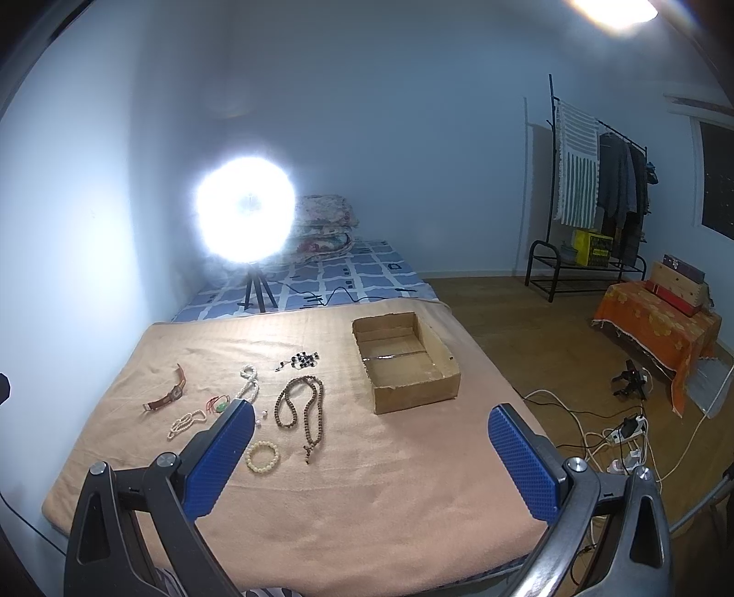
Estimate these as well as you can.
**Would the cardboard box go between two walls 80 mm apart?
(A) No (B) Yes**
A

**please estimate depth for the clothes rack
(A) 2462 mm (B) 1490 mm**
B

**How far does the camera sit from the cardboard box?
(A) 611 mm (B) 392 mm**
A

